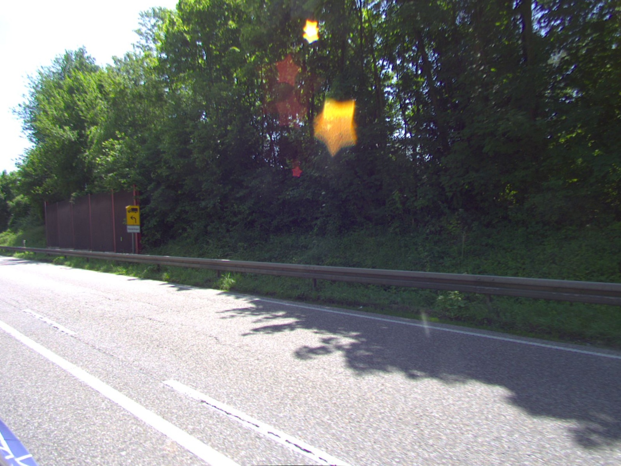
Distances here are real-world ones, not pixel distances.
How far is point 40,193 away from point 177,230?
25.9 metres

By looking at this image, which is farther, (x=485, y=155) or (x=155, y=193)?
(x=155, y=193)

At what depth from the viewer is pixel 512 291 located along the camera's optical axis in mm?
6414

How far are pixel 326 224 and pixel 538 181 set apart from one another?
20.9 feet

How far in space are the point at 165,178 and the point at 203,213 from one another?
10.2 feet

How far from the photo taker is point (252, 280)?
11.5 m

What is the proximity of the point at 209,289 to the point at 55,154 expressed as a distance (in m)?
27.5

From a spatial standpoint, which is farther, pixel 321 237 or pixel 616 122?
pixel 321 237

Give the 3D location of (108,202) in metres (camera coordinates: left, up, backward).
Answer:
(11.83, 1.71, -22.36)

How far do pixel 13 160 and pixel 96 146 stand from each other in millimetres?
27525

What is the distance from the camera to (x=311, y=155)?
53.2ft

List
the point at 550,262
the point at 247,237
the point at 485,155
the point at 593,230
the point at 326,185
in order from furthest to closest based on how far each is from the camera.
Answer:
the point at 247,237, the point at 326,185, the point at 485,155, the point at 593,230, the point at 550,262

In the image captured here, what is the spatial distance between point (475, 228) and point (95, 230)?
2226 cm

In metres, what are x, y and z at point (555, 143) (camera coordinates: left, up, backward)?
(-6.35, 2.24, -10.20)

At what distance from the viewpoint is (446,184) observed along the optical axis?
12005 mm

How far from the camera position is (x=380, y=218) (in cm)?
1320

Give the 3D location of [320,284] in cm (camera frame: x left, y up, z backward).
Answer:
(-24, -121, -937)

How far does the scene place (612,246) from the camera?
8.31 m

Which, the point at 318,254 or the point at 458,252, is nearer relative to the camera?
the point at 458,252

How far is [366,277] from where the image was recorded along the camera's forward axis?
8.18m

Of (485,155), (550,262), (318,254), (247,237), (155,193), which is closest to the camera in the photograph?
(550,262)

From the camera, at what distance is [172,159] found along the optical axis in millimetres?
17736

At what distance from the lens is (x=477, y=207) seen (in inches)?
500
